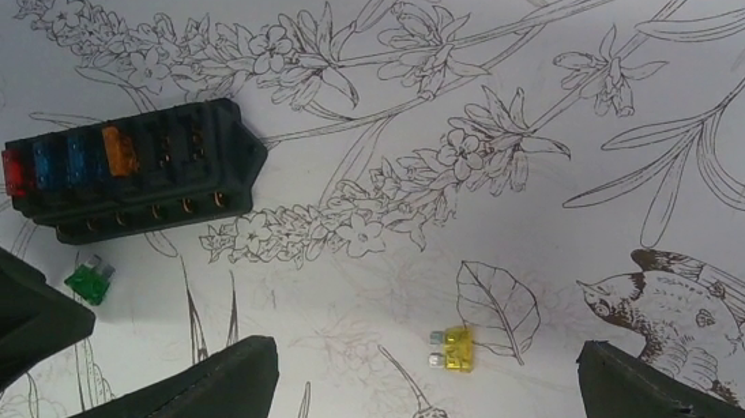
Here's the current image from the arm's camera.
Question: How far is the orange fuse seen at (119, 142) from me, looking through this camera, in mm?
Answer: around 215 millimetres

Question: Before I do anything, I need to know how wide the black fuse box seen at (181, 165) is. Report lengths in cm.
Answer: around 5.0 centimetres

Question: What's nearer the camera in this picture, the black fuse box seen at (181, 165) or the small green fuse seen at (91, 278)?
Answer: the black fuse box

